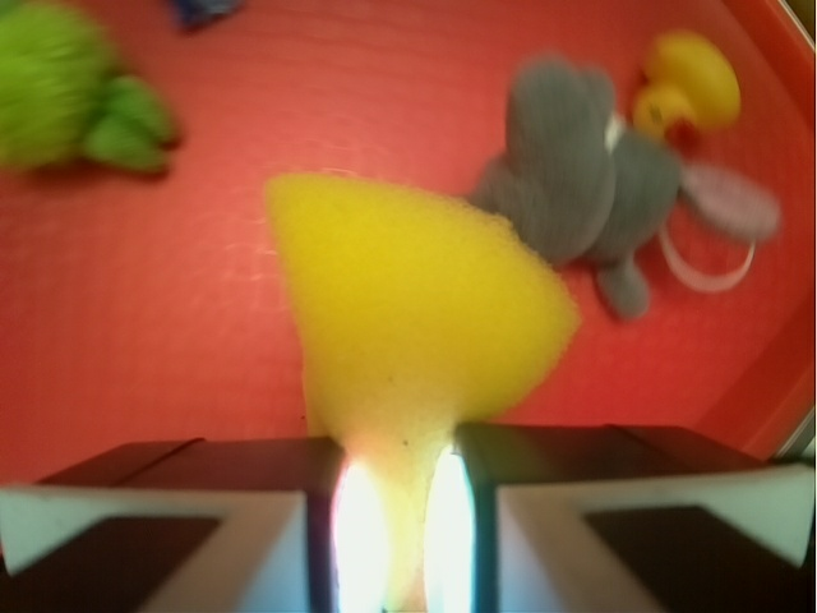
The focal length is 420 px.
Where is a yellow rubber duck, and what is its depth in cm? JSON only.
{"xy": [687, 98], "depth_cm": 11.9}
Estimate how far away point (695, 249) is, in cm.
14.2
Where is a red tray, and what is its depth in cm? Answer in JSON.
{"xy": [146, 322], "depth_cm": 12.0}
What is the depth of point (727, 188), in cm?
10.0
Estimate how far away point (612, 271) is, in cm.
12.9
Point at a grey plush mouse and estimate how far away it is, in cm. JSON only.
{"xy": [585, 188], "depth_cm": 8.8}
